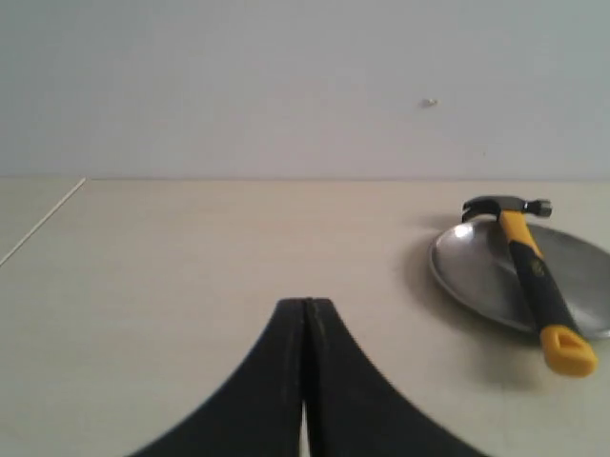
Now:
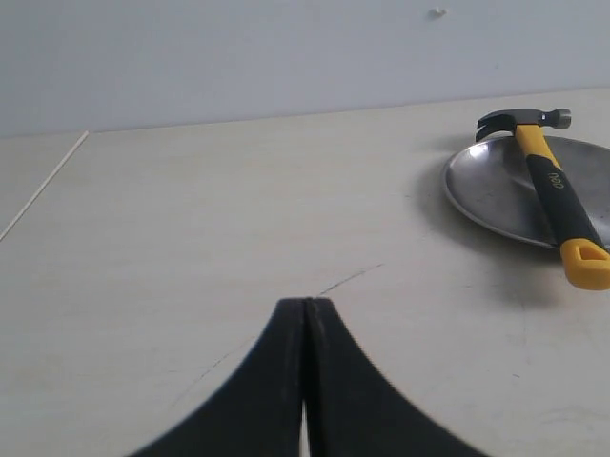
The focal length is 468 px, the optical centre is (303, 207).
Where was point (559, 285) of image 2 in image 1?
[539, 369]
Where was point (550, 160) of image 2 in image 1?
[531, 248]
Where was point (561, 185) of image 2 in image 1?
[542, 273]
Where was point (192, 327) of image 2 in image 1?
[172, 385]
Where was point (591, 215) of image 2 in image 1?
[570, 304]
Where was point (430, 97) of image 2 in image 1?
[420, 176]
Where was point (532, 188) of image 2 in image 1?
[514, 273]
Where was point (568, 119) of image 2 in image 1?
[549, 210]
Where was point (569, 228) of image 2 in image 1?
[549, 316]
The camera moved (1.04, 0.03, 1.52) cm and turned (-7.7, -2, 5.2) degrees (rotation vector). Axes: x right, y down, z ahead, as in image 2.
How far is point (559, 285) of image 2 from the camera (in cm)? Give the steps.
Same point in image 1: (539, 369)
Lens distortion: small
With the camera's turn undone = (539, 369) rotated by (7.7, 2, -5.2) degrees = (562, 282)
Shift in x = 562 − 559 = 3 px, too small to triangulate
Depth by eye ≈ 38.3 cm
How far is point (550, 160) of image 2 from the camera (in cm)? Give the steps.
Same point in image 1: (531, 248)
Lens distortion: small
With the camera's turn undone = (531, 248) rotated by (7.7, 2, -5.2) degrees = (552, 163)
Shift in y = 163 − 160 = 3 px, too small to triangulate
Depth by eye ≈ 45.7 cm
